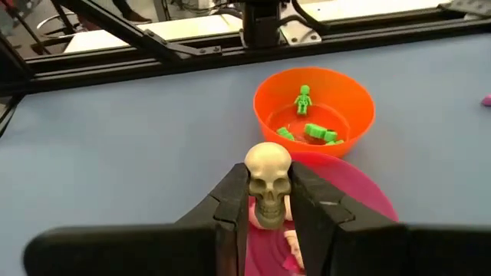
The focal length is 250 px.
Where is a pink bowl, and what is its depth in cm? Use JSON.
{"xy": [268, 248], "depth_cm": 19.3}
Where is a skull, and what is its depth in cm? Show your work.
Pixel: (268, 158)
Edges: (268, 142), (268, 228)
Apparent span = 228 - 142 = 86 px
True span ~ 3.5 cm
Distance from the camera = focal length * true span / apparent span = 250 * 3.5 / 86 = 10.2 cm
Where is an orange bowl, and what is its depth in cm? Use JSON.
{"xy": [341, 110], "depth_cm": 28.1}
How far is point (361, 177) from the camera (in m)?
0.200
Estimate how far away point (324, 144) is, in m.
0.268
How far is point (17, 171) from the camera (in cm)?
27.2
